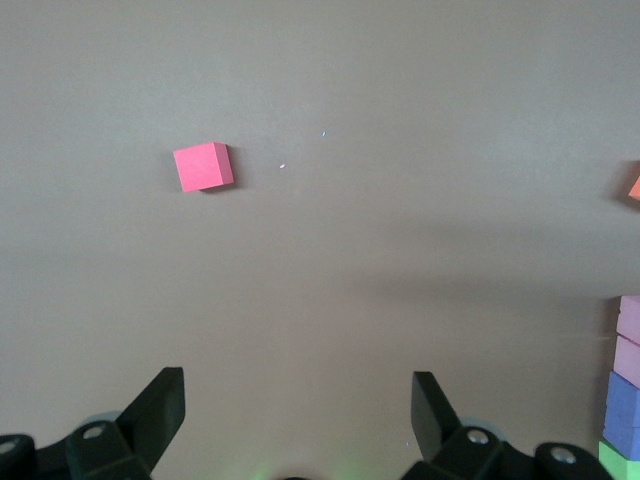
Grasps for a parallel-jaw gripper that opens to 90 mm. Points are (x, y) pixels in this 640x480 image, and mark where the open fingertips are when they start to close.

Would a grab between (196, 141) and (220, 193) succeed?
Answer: Yes

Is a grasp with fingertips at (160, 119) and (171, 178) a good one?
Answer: No

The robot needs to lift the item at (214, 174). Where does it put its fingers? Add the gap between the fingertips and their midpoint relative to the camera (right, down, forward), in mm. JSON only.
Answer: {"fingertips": [[198, 138], [215, 196]], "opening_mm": 87, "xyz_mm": [-173, -114, 578]}

